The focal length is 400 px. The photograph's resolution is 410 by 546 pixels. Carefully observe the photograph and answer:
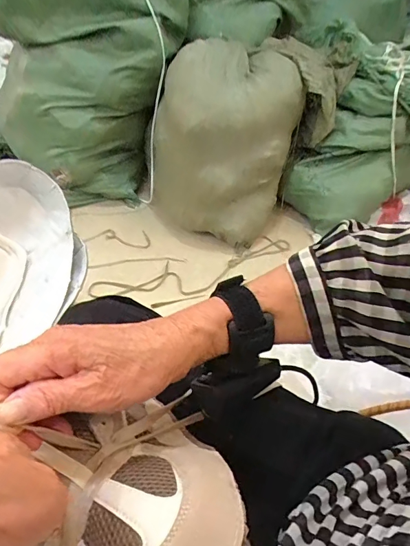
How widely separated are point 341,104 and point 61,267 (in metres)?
0.93

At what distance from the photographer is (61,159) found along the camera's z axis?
1252 millimetres

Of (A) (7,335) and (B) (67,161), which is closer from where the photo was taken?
(A) (7,335)

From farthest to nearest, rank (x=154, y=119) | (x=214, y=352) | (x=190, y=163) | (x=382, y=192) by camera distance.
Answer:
(x=154, y=119)
(x=382, y=192)
(x=190, y=163)
(x=214, y=352)

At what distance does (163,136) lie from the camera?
1156 millimetres

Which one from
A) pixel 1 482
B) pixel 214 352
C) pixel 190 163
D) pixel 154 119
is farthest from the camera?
pixel 154 119

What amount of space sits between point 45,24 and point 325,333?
4.037 ft

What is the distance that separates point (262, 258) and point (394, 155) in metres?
0.45

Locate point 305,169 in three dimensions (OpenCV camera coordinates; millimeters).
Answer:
(284, -294, 1140)

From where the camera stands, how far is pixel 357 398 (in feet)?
2.09

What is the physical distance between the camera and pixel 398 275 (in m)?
0.29

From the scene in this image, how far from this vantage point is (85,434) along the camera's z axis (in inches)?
10.65

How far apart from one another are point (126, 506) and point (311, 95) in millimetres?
1082

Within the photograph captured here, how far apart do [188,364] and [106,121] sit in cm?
109.9

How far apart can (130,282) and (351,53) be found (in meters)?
0.84

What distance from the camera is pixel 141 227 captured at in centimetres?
126.6

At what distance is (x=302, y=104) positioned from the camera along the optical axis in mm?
1061

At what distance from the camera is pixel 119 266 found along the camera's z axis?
3.727ft

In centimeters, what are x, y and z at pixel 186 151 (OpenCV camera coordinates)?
(-4.7, -30.3, 100.3)

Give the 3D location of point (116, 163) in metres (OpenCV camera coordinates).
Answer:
(-0.284, -0.352, 1.290)

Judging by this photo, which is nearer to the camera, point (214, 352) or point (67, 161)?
point (214, 352)

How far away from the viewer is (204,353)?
26.7 centimetres

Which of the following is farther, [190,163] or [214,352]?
[190,163]
